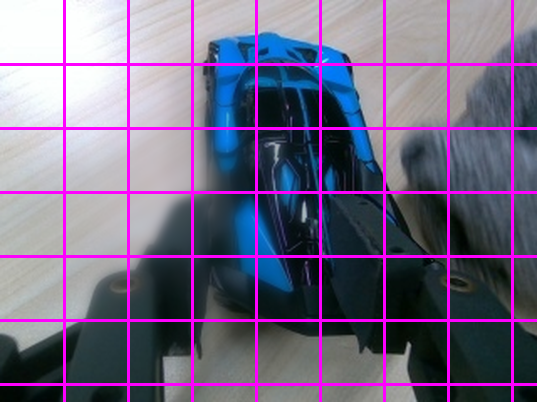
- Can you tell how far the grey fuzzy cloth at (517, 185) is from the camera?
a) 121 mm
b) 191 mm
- a
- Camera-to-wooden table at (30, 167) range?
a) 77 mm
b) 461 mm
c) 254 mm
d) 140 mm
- d
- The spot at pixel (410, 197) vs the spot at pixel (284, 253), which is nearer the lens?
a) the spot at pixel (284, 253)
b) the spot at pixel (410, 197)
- a
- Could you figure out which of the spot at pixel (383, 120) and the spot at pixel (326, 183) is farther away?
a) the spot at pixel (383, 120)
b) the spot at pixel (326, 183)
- a
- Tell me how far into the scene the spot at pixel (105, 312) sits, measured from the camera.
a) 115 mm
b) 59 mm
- b
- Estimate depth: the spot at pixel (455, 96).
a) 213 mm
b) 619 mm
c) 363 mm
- a
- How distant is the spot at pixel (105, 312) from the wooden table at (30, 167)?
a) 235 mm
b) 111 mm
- b
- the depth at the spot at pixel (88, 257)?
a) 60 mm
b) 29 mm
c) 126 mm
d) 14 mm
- c
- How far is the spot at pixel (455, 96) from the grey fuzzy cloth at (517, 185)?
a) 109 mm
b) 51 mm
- a
